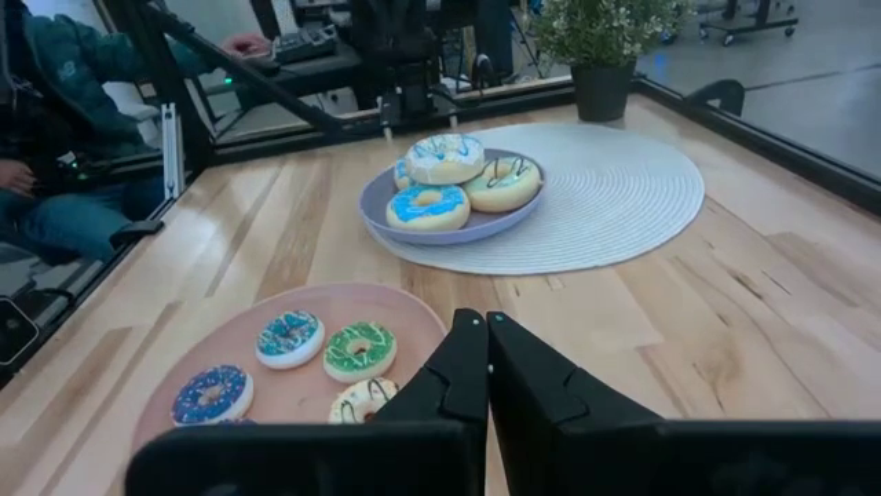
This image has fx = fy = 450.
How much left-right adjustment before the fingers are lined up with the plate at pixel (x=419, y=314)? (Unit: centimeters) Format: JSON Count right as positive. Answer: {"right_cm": -2.7}
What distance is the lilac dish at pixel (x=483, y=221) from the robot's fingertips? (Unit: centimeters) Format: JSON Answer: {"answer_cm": 33.6}
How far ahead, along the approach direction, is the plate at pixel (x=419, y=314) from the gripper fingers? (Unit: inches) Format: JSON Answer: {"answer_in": 7.4}
